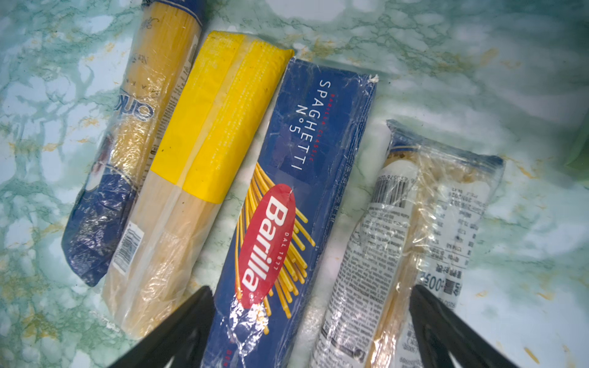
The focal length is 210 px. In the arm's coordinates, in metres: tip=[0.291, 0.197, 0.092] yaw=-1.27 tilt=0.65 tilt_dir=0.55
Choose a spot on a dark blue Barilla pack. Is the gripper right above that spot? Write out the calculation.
Dark blue Barilla pack: at (317, 123)
Going straight down, the gripper lands at: (319, 268)
Offset right in the picture ≈ 0.002 m
Offset up in the picture ≈ 0.100 m
Picture right, in the arm's axes = (cos(yaw), sin(yaw)) = (cos(-1.27), sin(-1.27)) = (0.296, -0.955)
Picture up, in the arm's axes = (-sin(yaw), cos(yaw)) = (0.955, 0.296)
Move = offset right · picture right + offset up · picture up = 0.002 · (0.296, -0.955) + 0.100 · (0.955, 0.296) = (0.096, 0.028) m
New position = tip + move = (0.291, 0.197) + (0.096, 0.028) = (0.387, 0.225) m
Length of the move = √(0.096² + 0.028²) = 0.100 m
Lined up (within 0.02 m)? 0.100 ≥ 0.02, so no
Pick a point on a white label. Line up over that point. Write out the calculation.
White label: at (377, 239)
Going straight down, the gripper lands at: (319, 268)
Offset right in the picture ≈ 0.041 m
Offset up in the picture ≈ 0.021 m
Picture right, in the arm's axes = (cos(yaw), sin(yaw)) = (cos(-1.27), sin(-1.27)) = (0.296, -0.955)
Picture up, in the arm's axes = (-sin(yaw), cos(yaw)) = (0.955, 0.296)
Move = offset right · picture right + offset up · picture up = 0.041 · (0.296, -0.955) + 0.021 · (0.955, 0.296) = (0.032, -0.033) m
New position = tip + move = (0.291, 0.197) + (0.032, -0.033) = (0.323, 0.164) m
Length of the move = √(0.032² + (-0.033)²) = 0.046 m
Lined up before the move (within 0.02 m)? 0.046 ≥ 0.02, so no
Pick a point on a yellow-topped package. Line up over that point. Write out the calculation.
Yellow-topped package: at (240, 65)
Going straight down, the gripper lands at: (319, 268)
Offset right in the picture ≈ -0.069 m
Offset up in the picture ≈ 0.160 m
Picture right, in the arm's axes = (cos(yaw), sin(yaw)) = (cos(-1.27), sin(-1.27)) = (0.296, -0.955)
Picture up, in the arm's axes = (-sin(yaw), cos(yaw)) = (0.955, 0.296)
Move = offset right · picture right + offset up · picture up = -0.069 · (0.296, -0.955) + 0.160 · (0.955, 0.296) = (0.132, 0.113) m
New position = tip + move = (0.291, 0.197) + (0.132, 0.113) = (0.423, 0.310) m
Length of the move = √(0.132² + 0.113²) = 0.174 m
Lined up before the move (within 0.02 m)? 0.174 ≥ 0.02, so no
